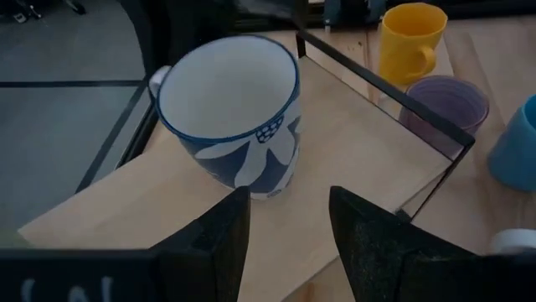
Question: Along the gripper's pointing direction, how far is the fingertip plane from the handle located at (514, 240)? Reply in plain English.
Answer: Roughly 9.5 cm.

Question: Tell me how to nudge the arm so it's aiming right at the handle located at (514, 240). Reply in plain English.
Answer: Approximately 19.9 cm to the right and 9.3 cm down.

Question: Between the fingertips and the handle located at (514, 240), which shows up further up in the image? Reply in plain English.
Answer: The fingertips are further up in the image.

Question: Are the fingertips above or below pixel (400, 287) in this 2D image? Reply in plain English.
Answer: The fingertips appear above pixel (400, 287) in the 2D image.

